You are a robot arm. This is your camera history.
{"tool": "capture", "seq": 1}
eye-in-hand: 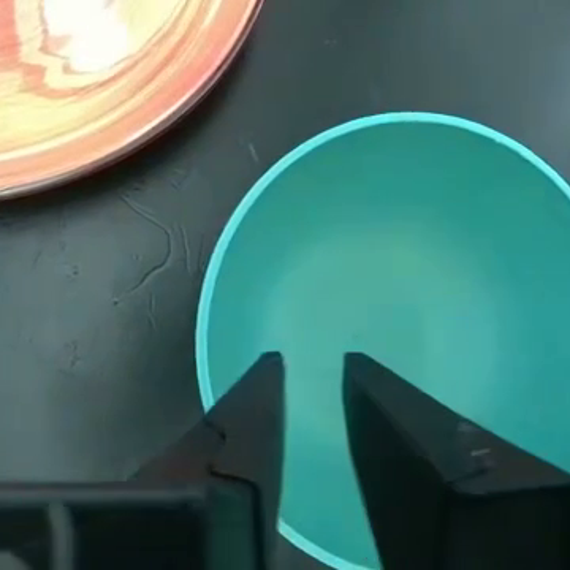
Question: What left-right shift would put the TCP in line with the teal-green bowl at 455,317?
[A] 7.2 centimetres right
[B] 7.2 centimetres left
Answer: [A]

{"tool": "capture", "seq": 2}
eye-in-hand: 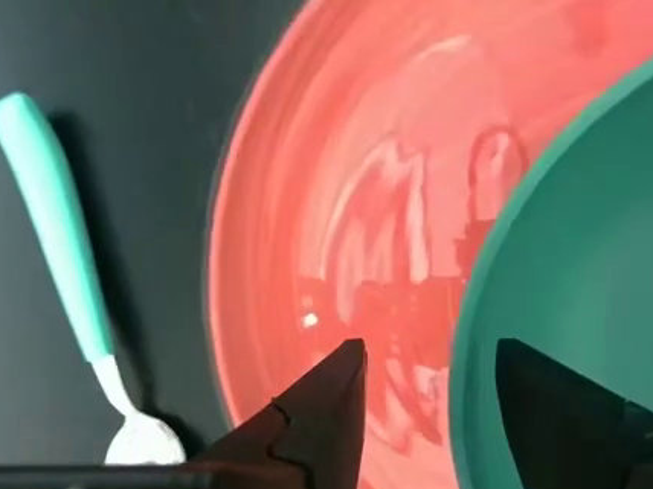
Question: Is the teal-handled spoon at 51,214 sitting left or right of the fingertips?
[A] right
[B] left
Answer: [B]

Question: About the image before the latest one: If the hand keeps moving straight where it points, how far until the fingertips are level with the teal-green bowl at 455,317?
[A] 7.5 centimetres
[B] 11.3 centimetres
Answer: [B]

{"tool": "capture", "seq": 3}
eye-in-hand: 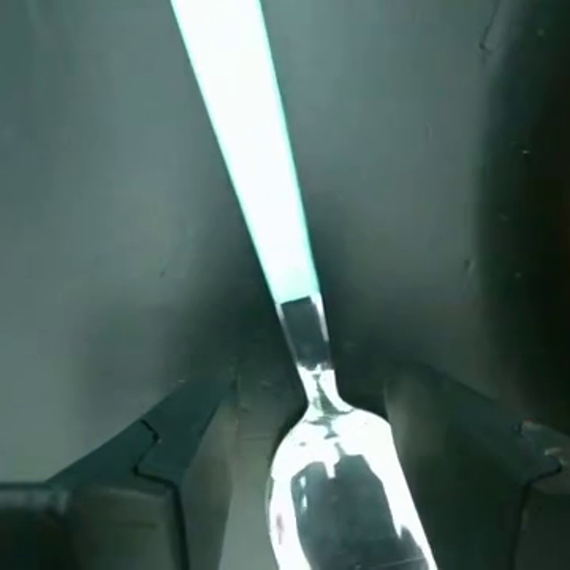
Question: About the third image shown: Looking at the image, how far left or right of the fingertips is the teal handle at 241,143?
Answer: 1.6 centimetres left.

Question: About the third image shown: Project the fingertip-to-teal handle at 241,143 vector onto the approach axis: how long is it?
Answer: 1.1 centimetres.

